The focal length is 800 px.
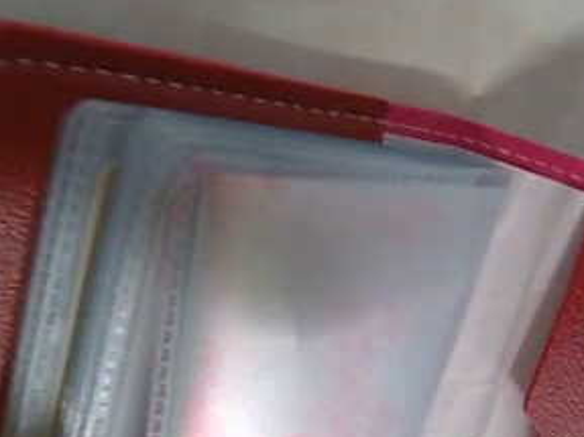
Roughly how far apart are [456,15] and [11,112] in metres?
0.07

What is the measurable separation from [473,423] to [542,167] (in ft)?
0.15

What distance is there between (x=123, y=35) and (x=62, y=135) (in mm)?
15

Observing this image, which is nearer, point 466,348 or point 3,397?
point 3,397

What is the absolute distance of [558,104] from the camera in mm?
139

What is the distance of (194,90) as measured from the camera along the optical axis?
9.3 centimetres

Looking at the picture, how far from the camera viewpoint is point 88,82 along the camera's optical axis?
8.4 centimetres

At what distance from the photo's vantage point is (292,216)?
0.09 metres

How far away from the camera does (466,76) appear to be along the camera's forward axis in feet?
0.41

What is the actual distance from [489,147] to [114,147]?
0.06m

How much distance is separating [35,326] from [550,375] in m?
0.09

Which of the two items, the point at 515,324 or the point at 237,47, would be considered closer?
the point at 237,47

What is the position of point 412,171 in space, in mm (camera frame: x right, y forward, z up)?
(15, 103, 6)

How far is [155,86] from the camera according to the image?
0.09 meters

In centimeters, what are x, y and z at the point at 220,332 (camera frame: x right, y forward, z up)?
(-0.8, 8.8, -1.3)

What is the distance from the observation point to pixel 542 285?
12.7cm

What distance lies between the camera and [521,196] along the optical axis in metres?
0.12

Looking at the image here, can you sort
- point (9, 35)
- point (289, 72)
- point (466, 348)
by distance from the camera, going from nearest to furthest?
1. point (9, 35)
2. point (289, 72)
3. point (466, 348)

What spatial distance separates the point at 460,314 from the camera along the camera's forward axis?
12.1cm

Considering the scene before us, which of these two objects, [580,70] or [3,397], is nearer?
[3,397]

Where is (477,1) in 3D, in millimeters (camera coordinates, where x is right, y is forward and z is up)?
(27, 119, 32)

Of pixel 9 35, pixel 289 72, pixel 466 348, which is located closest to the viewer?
pixel 9 35
